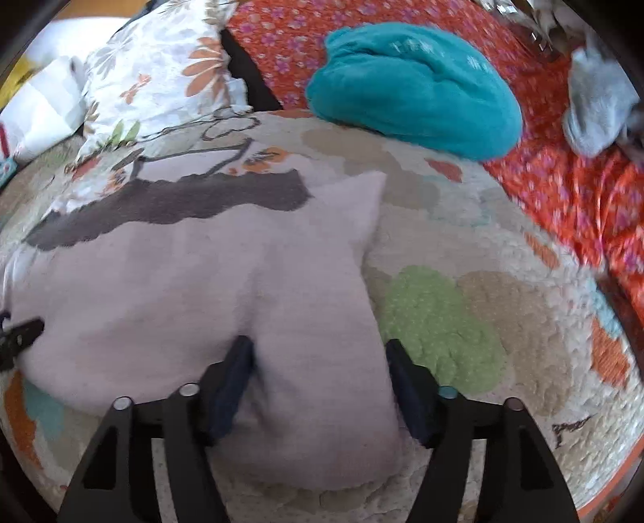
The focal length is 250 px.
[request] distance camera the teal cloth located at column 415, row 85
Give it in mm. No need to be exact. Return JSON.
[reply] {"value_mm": 252}
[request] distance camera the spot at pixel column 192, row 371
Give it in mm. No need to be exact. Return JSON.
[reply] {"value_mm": 92}
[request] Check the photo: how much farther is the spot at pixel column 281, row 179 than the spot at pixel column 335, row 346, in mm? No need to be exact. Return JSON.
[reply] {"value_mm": 88}
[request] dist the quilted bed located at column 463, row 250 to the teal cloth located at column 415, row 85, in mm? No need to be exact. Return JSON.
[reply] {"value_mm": 256}
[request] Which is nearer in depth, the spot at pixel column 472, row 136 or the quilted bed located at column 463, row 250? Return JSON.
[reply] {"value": "quilted bed located at column 463, row 250"}
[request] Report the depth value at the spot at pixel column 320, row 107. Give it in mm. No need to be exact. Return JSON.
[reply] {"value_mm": 343}
